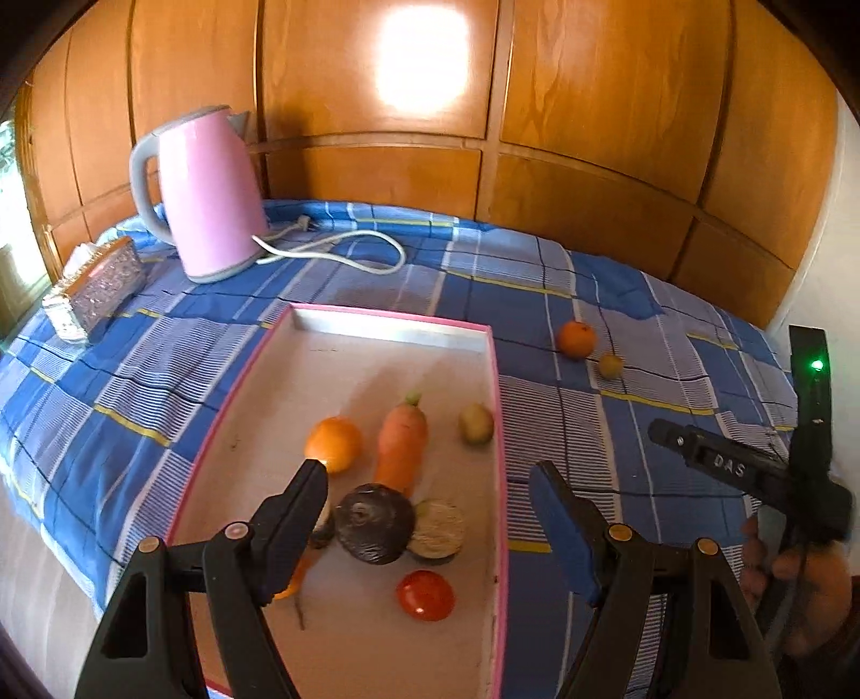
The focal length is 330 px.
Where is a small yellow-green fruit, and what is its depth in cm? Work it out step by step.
Location: (476, 424)
Edges: (476, 403), (476, 446)
Size in the image = 446 - 403 = 43 px
Actual size ≈ 3.0 cm
Distance from the camera = focal length × actual size / size in the image = 330 × 3.0 / 43 = 23.0 cm
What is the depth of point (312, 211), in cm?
49.2
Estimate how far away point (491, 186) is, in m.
0.456
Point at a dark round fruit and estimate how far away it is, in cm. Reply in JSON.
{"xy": [374, 522], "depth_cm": 14.7}
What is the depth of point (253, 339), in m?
0.296
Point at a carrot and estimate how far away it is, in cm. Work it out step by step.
Location: (403, 446)
Edges: (376, 439), (425, 451)
Size in the image = √((425 - 376)² + (451 - 439)²) = 50 px
Actual size ≈ 3.2 cm
Distance from the camera = focal length × actual size / size in the image = 330 × 3.2 / 50 = 21.1 cm
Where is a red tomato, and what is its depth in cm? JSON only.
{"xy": [426, 596], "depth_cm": 13.8}
